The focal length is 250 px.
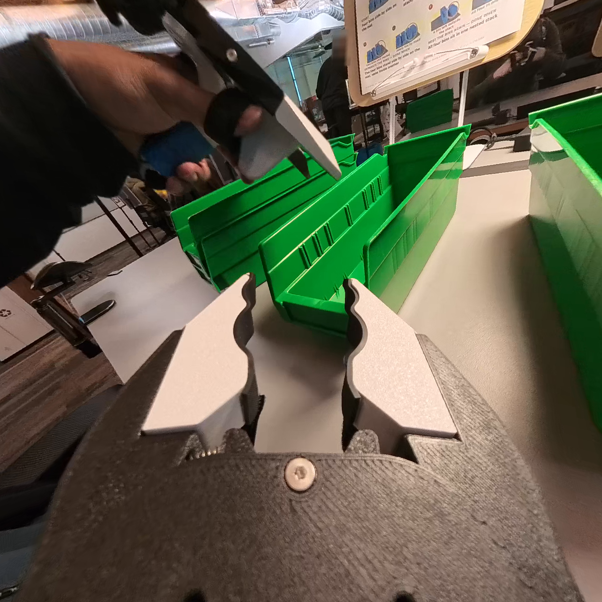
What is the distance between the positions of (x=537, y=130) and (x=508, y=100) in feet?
6.454

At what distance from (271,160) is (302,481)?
0.669 ft

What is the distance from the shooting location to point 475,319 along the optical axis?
208 mm

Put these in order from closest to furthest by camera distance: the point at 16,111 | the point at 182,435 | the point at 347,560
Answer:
the point at 347,560 → the point at 182,435 → the point at 16,111

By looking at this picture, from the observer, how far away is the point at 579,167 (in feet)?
0.468

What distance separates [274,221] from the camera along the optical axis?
0.353 m

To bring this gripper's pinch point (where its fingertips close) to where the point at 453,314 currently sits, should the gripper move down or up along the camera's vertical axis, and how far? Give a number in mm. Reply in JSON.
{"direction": "down", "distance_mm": 27}

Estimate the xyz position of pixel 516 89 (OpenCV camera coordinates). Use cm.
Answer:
(136.7, -134.5, 160.4)

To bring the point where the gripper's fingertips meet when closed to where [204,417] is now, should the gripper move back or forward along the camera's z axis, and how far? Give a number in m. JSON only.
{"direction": "back", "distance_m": 0.089}

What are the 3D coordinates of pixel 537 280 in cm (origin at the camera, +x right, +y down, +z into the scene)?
(20.5, -1.8, 21.8)

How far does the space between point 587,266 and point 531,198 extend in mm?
193

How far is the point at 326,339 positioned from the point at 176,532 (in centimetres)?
20.9

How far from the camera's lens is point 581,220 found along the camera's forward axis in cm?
14.6

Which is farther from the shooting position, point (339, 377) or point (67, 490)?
point (339, 377)

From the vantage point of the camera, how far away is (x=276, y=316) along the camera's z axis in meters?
0.305

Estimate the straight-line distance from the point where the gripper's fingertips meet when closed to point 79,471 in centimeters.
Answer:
12.1

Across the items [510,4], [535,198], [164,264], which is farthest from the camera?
[164,264]

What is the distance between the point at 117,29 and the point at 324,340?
5.757m

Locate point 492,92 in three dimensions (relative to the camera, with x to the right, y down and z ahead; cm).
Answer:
(129.1, -141.0, 170.6)

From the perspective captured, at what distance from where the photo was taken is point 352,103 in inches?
138.00

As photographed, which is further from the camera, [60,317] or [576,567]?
[60,317]

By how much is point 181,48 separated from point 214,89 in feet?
0.117

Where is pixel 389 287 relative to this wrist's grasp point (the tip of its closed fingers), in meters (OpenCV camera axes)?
(0.073, 0.004, 0.051)

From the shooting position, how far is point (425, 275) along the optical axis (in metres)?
0.274

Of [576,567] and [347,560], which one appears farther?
[576,567]

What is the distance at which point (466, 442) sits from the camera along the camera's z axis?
0.061m

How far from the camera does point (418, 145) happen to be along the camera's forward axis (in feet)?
1.103
